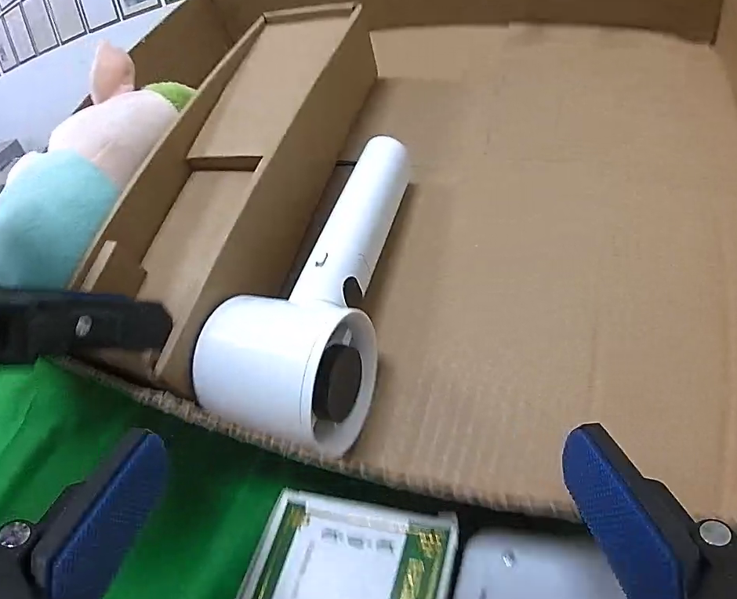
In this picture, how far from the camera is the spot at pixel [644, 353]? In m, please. The depth is 0.185 m.
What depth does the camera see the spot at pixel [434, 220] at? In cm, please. The depth is 24.9 cm.
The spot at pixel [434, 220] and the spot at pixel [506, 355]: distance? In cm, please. Close to 8.5 cm.
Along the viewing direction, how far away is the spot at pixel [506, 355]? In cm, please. 20.2 cm, roughly.
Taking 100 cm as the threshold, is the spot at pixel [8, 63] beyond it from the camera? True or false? True
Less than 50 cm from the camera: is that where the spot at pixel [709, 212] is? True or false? True
